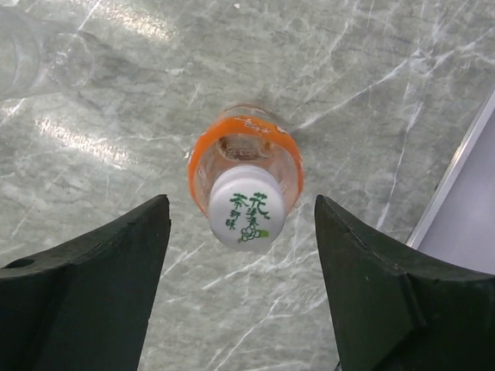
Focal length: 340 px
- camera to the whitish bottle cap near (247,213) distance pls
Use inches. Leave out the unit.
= 5.9
